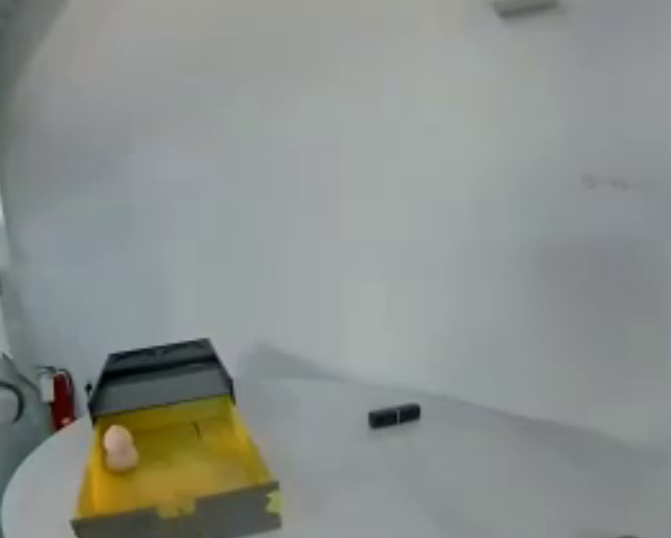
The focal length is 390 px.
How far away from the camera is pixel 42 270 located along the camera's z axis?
5.545ft

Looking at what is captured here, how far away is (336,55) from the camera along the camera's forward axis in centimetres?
65.5

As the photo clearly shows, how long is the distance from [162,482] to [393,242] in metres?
0.491

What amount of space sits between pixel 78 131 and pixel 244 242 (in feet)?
3.212

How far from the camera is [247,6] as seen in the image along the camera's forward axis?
0.740m

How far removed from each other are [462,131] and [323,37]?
11.56 inches

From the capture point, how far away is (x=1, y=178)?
1.995 metres

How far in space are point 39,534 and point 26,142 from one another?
2119 mm

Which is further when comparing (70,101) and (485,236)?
(70,101)

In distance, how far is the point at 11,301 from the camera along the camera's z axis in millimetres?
2276

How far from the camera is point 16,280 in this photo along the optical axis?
81.20 inches

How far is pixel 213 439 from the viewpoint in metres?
0.464

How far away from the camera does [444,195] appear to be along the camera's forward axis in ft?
1.948

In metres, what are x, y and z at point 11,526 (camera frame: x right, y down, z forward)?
(-0.332, 0.268, 0.252)

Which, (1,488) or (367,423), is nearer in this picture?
(367,423)

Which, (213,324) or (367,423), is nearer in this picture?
(367,423)

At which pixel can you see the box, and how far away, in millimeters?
(172, 459), 410 millimeters

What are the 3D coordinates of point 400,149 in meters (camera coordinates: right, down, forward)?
(0.103, -0.182, 0.622)

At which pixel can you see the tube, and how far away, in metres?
(395,413), 0.528 metres
